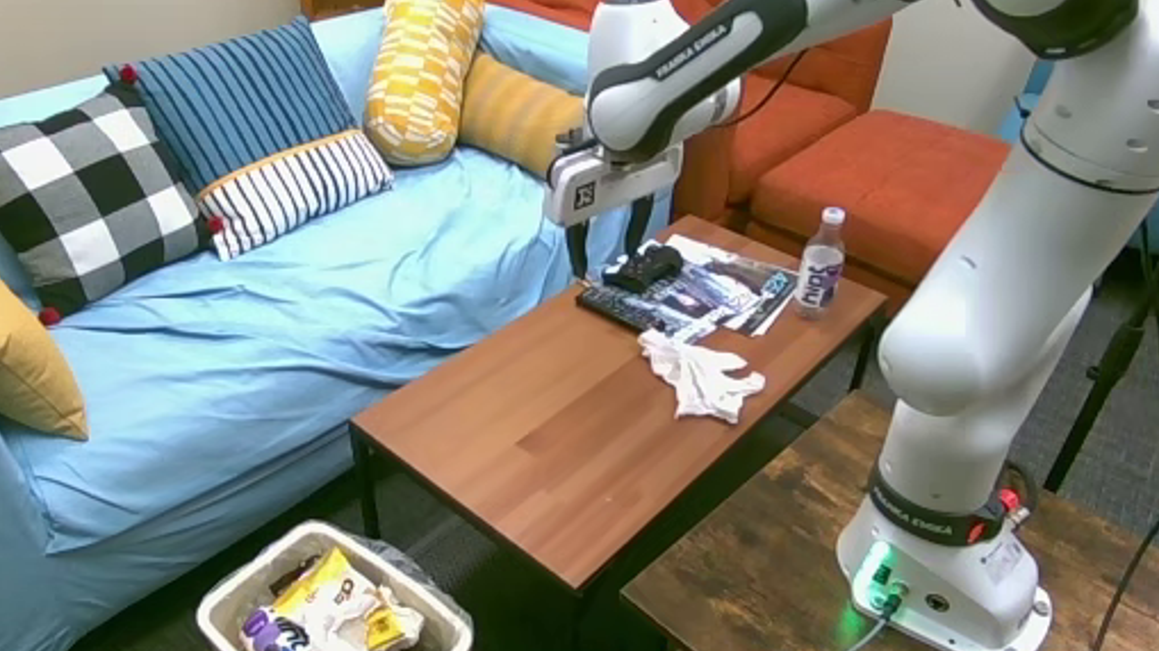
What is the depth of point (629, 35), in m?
0.97
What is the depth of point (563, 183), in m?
1.05
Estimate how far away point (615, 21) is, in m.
0.96
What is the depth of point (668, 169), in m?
1.15
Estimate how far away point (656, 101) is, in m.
0.87
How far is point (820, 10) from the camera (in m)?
0.77
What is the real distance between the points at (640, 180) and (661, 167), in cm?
3.5
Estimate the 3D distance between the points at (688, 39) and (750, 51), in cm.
6.1
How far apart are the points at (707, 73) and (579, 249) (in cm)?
35.3
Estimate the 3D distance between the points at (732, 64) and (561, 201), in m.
0.30
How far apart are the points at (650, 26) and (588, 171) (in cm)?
18.0
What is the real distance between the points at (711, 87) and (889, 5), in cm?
16.1
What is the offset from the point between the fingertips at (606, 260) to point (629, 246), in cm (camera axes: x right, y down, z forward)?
3.2, -1.9, 1.5
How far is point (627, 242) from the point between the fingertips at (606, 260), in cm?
4.1
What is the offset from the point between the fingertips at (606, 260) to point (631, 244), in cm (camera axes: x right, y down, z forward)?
3.4, -2.2, 0.9
